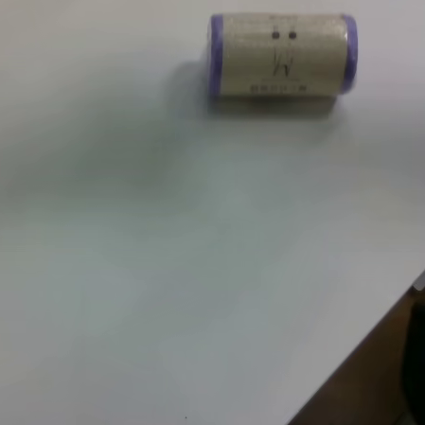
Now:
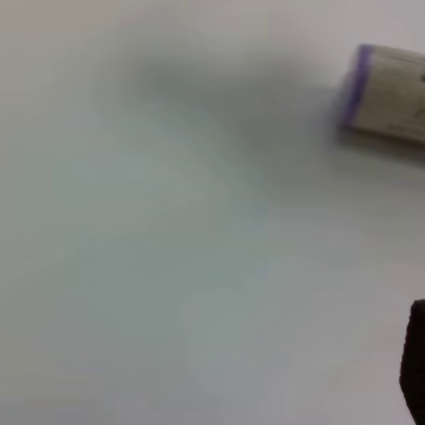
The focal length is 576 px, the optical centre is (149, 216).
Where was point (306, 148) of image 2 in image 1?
[184, 124]
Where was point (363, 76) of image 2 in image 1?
[218, 45]
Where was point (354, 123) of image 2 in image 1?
[221, 92]
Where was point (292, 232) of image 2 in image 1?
[188, 206]
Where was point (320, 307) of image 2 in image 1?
[228, 271]
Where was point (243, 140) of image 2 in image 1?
[124, 129]
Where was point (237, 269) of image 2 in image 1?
[143, 254]
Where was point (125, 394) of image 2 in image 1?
[59, 404]
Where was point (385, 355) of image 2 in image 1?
[295, 300]
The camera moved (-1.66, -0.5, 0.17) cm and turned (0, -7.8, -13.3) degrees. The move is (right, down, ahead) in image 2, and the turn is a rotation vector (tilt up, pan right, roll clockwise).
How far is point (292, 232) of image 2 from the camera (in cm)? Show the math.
Same point in image 1: (188, 206)
Lens distortion: small
Corrected for the turn = (188, 206) rotated by (0, 7.8, 13.3) degrees = (269, 224)
Disparity in x = 269 - 292 = -23 px
Pixels from centre = 269 - 149 = 120 px
Depth = (focal length × move right - pixels from centre × move ahead) / disparity = (576 × (-1.66) - 120 × 0.17) / (-23) = (-956.16 - 20.4) / (-23) = -976.56 / (-23) = 42.5 cm
